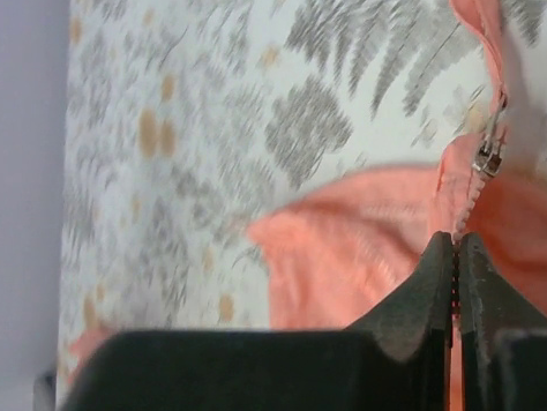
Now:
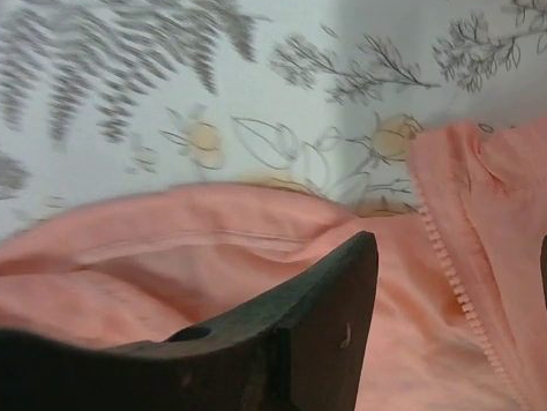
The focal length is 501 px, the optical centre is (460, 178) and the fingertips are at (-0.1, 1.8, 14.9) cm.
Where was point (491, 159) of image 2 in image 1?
out of view
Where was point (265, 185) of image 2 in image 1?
[522, 175]
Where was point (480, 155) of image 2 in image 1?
out of view
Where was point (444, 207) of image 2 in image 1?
out of view
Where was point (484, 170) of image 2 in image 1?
out of view
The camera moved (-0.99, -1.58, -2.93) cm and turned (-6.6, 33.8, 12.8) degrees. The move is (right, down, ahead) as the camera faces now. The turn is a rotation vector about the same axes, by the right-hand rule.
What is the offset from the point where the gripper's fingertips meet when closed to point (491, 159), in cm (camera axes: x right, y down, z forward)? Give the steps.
Same point in image 1: out of view, so can't triangulate
Depth ~ 16.9 cm
Right of the camera = (x - centre x) * depth / focal length = (491 - 460) * 16.9 / 501 = 1.0 cm
Down from the camera = (y - centre y) * depth / focal length = (159 - 178) * 16.9 / 501 = -0.6 cm
Offset = (right, down, depth) - fingertips = (1.0, -0.6, 16.9) - (-0.1, 1.8, 14.9) = (1.1, -2.4, 2.0) cm
If I closed now, would that point be between the fingertips? no
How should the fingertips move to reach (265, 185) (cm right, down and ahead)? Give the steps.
Same point in image 1: (522, 175)
Lens distortion: small
With the camera's turn undone = (522, 175) rotated by (6.6, -33.8, -12.8) degrees = (199, 133)
Disparity in x = 199 - 265 = -66 px
Pixels from centre = 199 - 460 = -261 px
Depth = (focal length * move right - pixels from centre * move ahead) / disparity = (501 * (-0.99) - (-261) * (-2.93)) / (-66) = (-495.99 - 764.73) / (-66) = -1260.72 / (-66) = 19.1 cm
Right of the camera = (x - centre x) * depth / focal length = (265 - 460) * 19.1 / 501 = -7.4 cm
Down from the camera = (y - centre y) * depth / focal length = (185 - 178) * 19.1 / 501 = 0.3 cm
Offset = (right, down, depth) - fingertips = (-7.4, 0.3, 19.1) - (-0.1, 1.8, 14.9) = (-7.3, -1.5, 4.2) cm
If I closed now, would that point be between the fingertips? no
